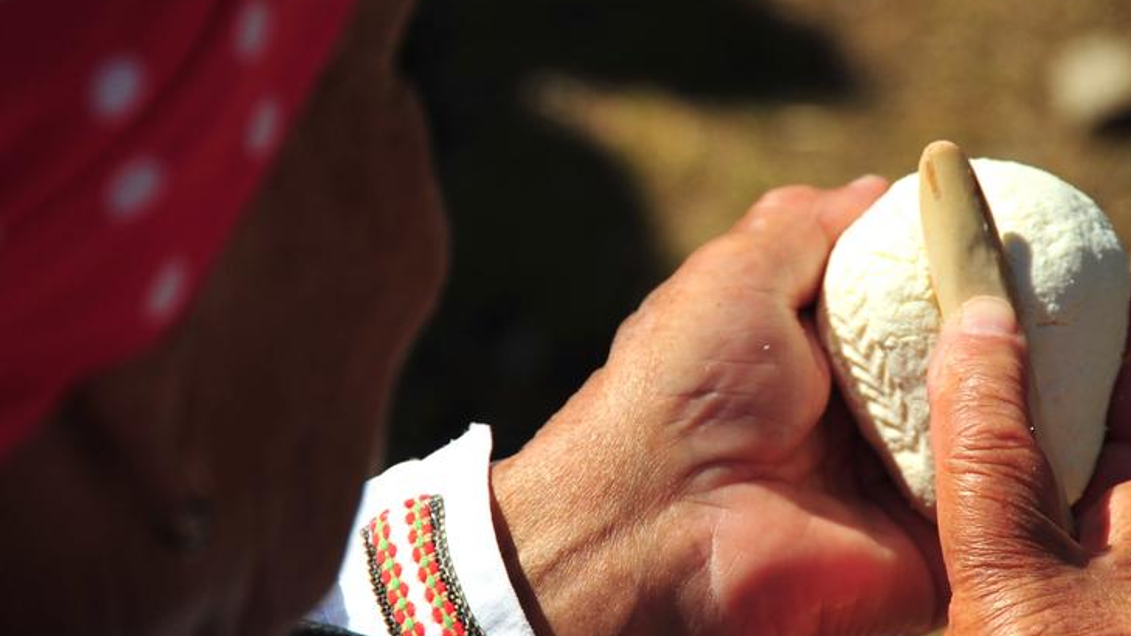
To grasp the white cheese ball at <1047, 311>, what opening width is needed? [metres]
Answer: Approx. 0.080 m
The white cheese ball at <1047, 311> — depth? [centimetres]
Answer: Approx. 64.6 cm
